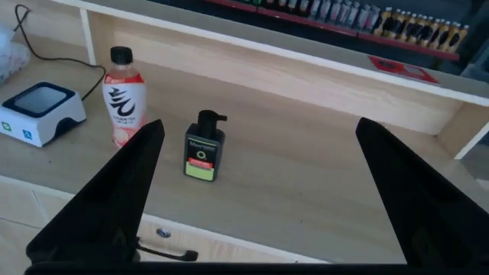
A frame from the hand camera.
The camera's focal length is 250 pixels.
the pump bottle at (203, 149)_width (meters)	0.064
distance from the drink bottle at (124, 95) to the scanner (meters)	0.206
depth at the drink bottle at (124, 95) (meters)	0.371
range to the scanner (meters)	0.448
